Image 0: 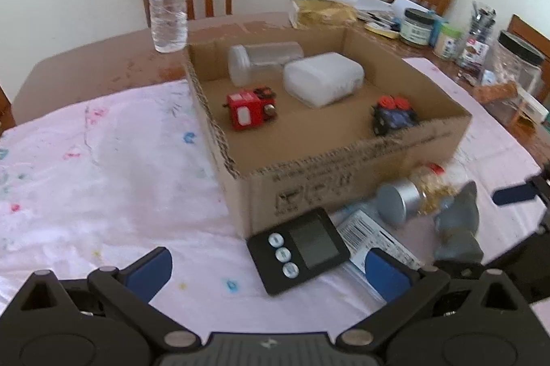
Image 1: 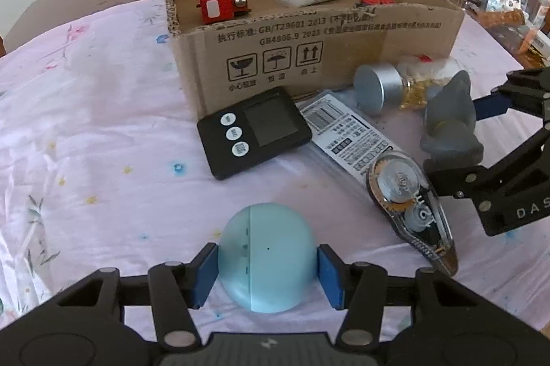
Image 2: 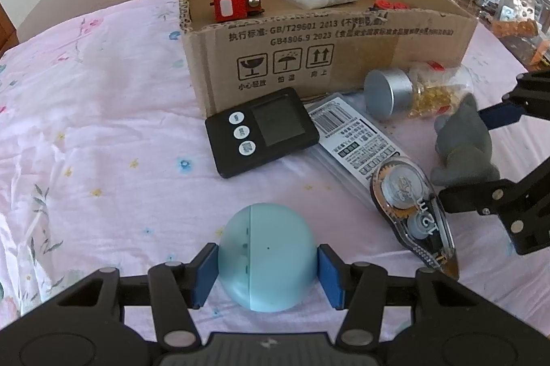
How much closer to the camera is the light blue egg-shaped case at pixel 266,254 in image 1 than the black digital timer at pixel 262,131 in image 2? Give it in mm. 60 mm
